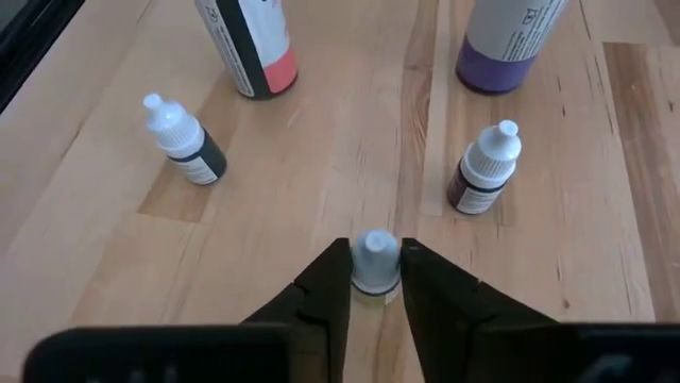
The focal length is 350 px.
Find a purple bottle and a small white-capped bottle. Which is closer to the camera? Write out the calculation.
Purple bottle: at (511, 25), depth: about 13.7 cm
Small white-capped bottle: at (487, 165), depth: about 11.5 cm
Depths: 11.5 < 13.7
Closer to the camera: small white-capped bottle
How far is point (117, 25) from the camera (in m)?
0.22
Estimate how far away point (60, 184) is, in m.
0.16
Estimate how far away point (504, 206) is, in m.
0.15
